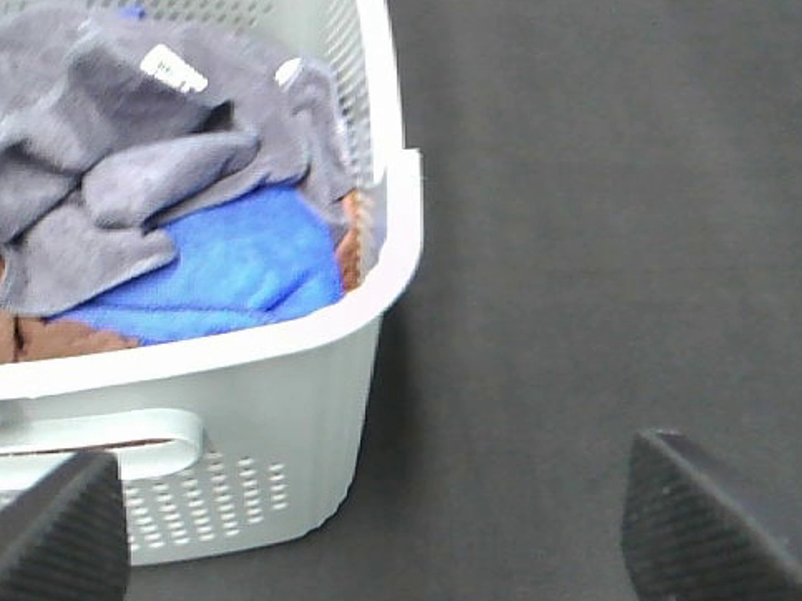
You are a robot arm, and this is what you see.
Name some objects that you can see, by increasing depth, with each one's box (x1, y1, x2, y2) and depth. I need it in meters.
blue cloth: [58, 183, 344, 344], 0.392 m
brown cloth: [335, 191, 362, 292], 0.425 m

